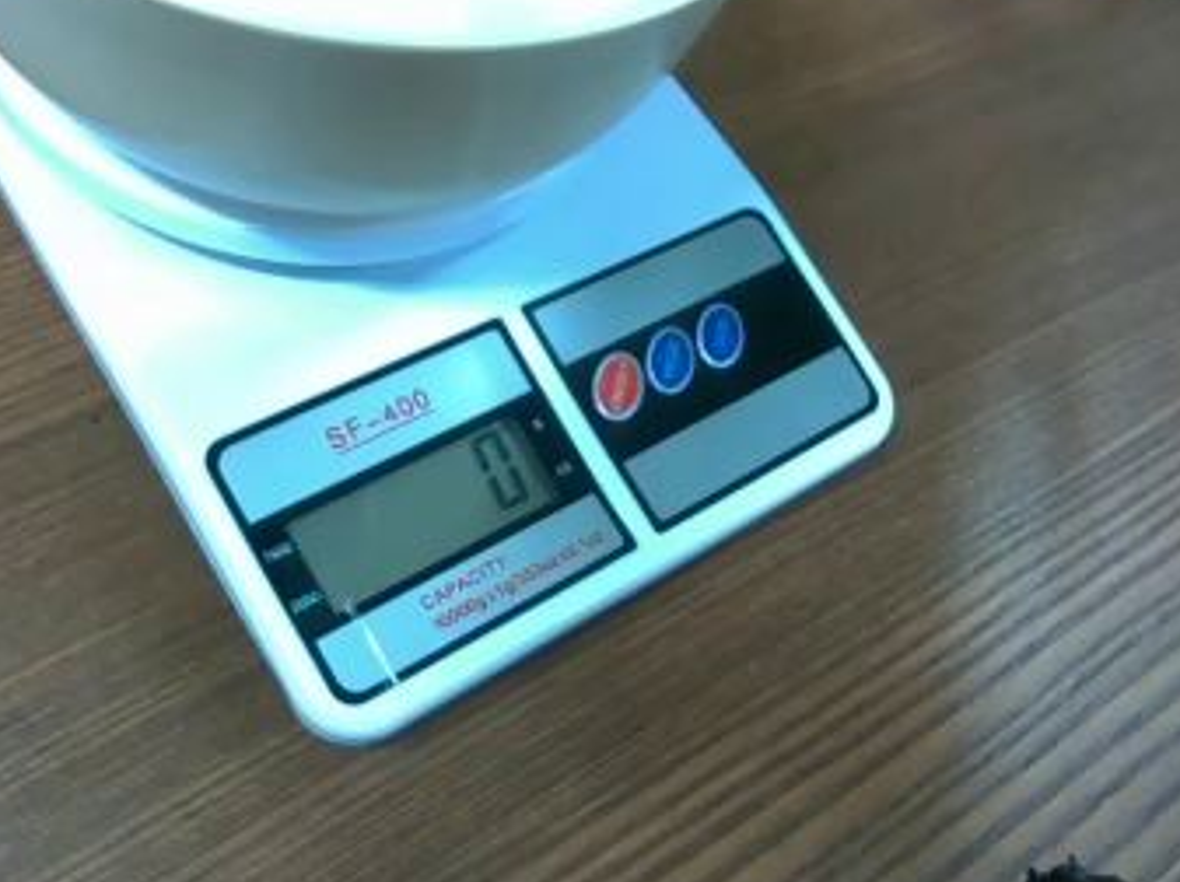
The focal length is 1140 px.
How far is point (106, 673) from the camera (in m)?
0.214
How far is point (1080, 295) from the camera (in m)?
0.311
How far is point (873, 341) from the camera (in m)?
0.288
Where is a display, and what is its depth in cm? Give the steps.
Pixel: (467, 488)
Endpoints: (314, 571), (531, 451)
Apparent size = √((531 - 314)² + (571 - 451)²) = 248 px
True size ≈ 5.0 cm
Depth = focal length · true size / apparent size = 1140 · 5.0 / 248 = 23.0 cm
